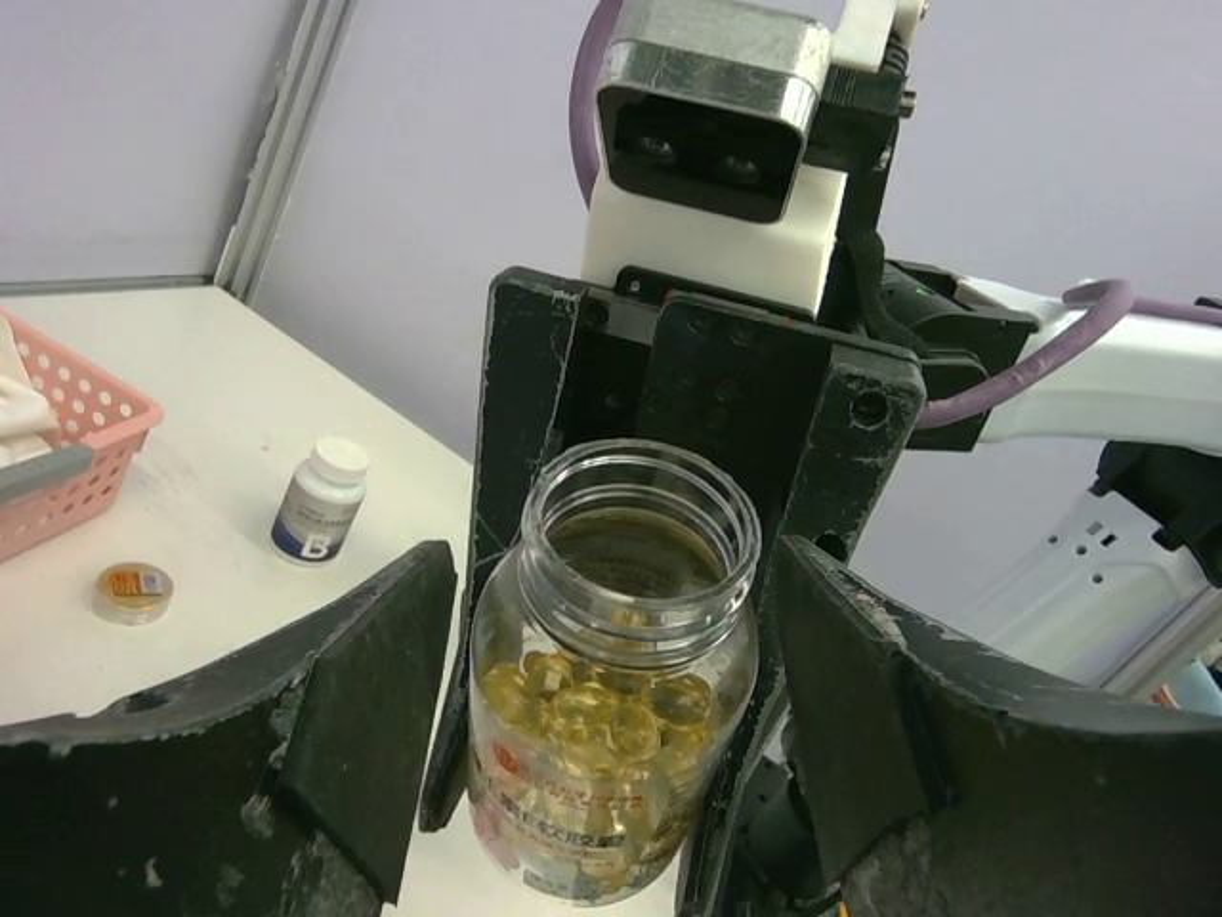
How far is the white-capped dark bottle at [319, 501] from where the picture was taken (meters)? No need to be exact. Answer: 0.51
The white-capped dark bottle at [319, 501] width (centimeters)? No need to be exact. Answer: 5
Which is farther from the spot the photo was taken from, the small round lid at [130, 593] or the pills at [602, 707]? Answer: small round lid
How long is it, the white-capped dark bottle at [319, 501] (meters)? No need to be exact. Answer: 0.09
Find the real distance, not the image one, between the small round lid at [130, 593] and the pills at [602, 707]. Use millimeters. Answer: 425
